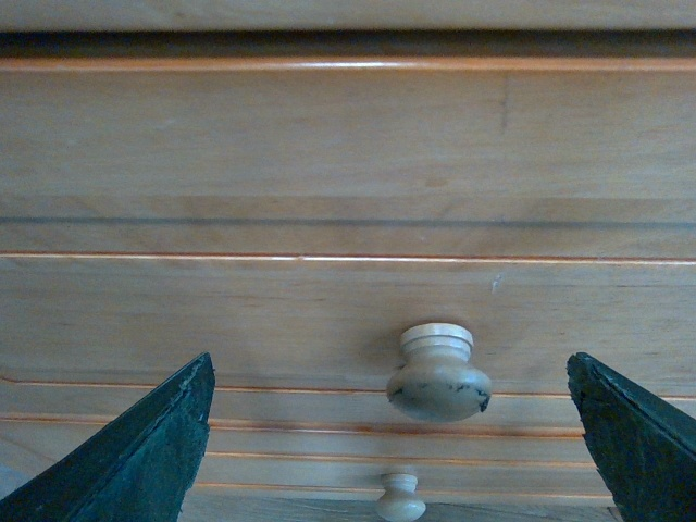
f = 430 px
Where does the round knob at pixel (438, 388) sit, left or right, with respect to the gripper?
Right
